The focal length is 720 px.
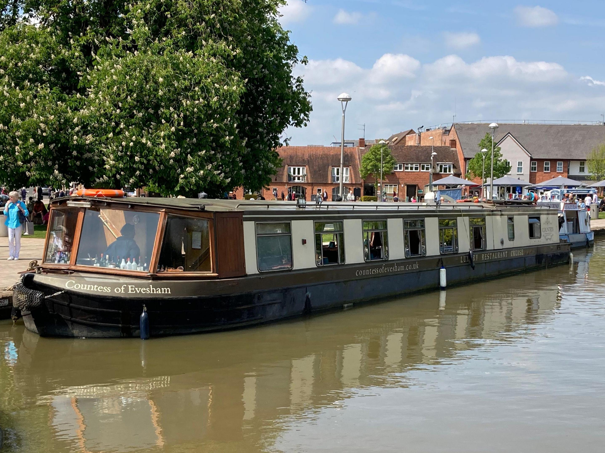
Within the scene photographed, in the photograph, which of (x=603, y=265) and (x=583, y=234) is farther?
(x=583, y=234)

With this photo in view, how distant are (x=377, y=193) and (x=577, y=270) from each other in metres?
51.0

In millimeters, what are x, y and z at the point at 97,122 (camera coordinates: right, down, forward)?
(-6010, -3044, 21167)

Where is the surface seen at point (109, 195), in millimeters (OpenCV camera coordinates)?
(-3211, -523, 12033)

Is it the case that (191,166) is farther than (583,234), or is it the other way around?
(583,234)

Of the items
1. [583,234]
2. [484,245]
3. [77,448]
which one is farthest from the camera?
[583,234]

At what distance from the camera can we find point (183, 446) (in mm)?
7529

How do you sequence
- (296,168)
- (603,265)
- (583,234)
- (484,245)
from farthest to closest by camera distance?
(296,168)
(583,234)
(603,265)
(484,245)

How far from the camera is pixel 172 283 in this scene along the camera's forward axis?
1150cm

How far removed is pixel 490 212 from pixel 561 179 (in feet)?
109

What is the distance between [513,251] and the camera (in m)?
22.0

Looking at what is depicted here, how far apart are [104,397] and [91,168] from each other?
49.0 feet

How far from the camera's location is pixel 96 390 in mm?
9405

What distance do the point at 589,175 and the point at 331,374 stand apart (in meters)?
70.5

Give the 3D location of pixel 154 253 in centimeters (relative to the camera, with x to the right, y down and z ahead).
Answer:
(-238, 43, 1162)

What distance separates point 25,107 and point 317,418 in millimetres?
16075

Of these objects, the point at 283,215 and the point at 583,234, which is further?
the point at 583,234

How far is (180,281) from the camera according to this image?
1163cm

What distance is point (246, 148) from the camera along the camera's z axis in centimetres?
2448

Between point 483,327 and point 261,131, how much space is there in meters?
13.6

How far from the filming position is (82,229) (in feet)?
39.6

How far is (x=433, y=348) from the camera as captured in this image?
40.1 feet

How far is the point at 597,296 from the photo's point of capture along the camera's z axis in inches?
718
